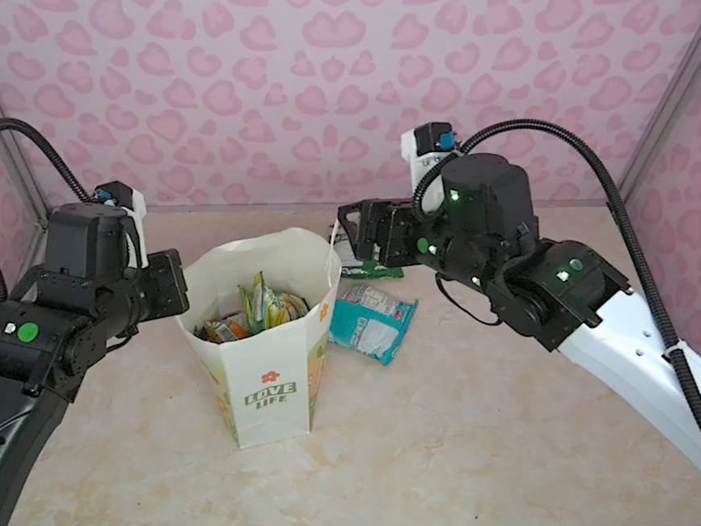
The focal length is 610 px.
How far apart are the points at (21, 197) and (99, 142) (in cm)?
20.4
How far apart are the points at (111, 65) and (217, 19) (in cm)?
20.2
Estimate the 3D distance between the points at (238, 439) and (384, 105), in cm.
62.5
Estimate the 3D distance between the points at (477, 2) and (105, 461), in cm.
90.7
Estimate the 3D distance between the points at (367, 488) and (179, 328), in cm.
37.0
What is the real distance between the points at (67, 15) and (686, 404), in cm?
95.6
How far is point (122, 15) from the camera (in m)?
0.956
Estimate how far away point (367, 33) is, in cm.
98.7
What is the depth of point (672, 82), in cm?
105.5
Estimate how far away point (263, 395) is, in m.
0.827
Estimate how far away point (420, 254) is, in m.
0.611
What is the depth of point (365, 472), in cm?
88.8
